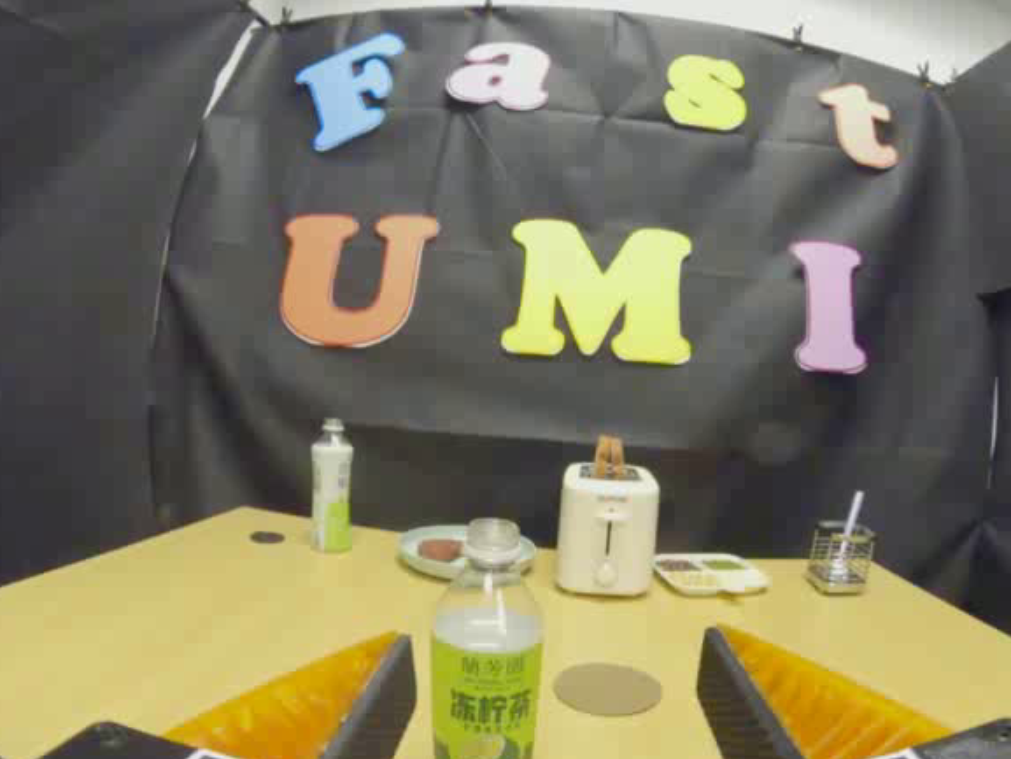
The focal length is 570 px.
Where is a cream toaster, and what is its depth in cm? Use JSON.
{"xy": [608, 530], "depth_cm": 69.3}
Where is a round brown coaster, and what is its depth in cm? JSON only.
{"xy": [608, 691], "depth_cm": 43.6}
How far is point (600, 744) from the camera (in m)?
0.35
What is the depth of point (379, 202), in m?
1.00
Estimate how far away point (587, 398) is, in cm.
99.6
